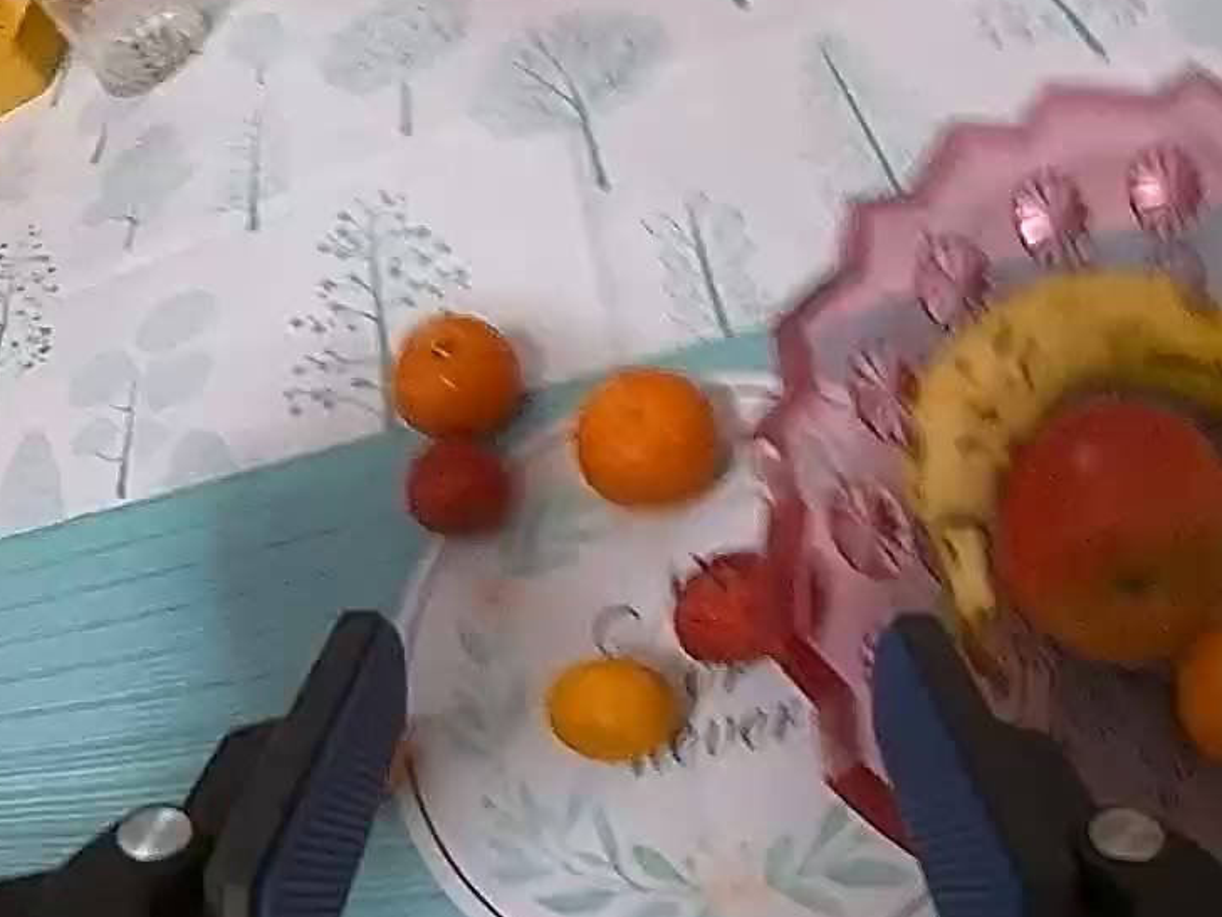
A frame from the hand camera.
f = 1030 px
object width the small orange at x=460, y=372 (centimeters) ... 4.4
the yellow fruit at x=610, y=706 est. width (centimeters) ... 3.9
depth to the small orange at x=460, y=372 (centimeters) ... 34.1
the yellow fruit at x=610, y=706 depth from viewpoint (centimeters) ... 27.2
